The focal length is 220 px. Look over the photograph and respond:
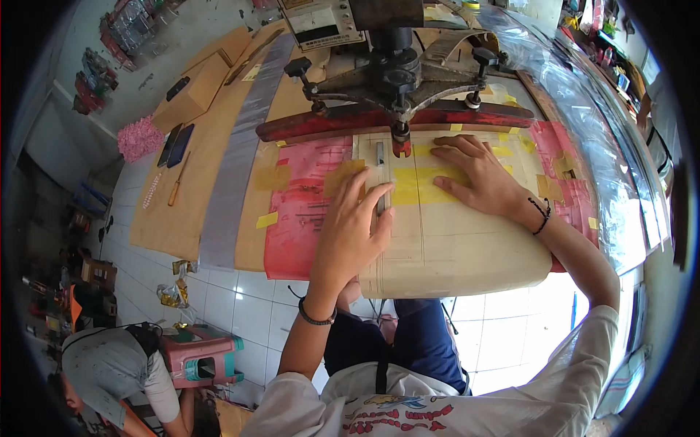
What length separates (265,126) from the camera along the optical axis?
0.353m

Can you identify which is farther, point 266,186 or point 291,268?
point 266,186

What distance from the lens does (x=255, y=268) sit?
1.096ft

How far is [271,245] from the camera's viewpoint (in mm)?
338

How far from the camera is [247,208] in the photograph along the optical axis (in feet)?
1.236

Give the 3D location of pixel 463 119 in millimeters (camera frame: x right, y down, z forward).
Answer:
(184, -150, 292)

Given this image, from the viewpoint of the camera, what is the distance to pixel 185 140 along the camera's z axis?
52.7 centimetres

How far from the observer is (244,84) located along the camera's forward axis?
1.822ft

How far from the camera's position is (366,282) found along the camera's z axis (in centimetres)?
29.9

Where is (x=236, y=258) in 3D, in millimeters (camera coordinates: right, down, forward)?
(-187, 75, 347)

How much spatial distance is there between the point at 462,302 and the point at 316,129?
1051 mm

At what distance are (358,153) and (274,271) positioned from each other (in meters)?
0.232

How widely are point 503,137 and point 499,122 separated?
0.149ft

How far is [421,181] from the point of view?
1.054 ft

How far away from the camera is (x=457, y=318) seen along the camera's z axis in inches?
37.03

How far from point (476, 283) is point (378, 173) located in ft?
0.738

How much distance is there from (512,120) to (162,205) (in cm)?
80.1

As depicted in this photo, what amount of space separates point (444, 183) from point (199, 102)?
72.7 centimetres

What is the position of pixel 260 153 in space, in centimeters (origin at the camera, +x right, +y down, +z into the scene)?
(-17.1, -12.4, 41.8)

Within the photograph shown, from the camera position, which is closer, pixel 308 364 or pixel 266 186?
pixel 308 364
